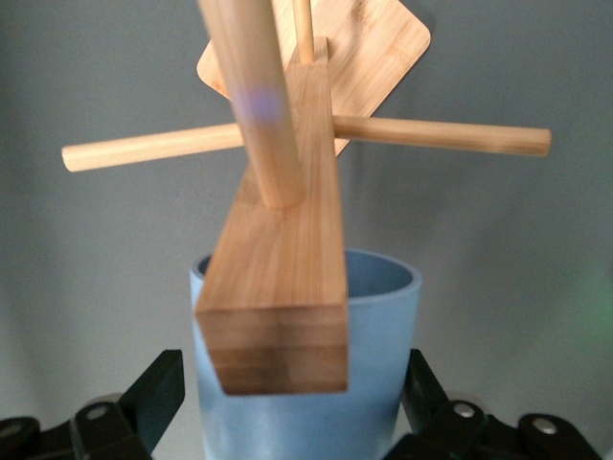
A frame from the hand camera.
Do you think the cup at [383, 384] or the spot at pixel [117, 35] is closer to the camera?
The cup at [383, 384] is the nearer one.
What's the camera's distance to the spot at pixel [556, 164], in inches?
The depth is 15.5in.
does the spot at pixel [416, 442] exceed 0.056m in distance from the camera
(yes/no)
yes
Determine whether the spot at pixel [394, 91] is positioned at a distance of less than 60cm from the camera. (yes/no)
yes
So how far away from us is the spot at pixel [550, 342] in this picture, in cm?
About 54.8cm.
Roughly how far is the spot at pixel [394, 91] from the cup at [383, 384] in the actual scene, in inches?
It comes to 12.4in.
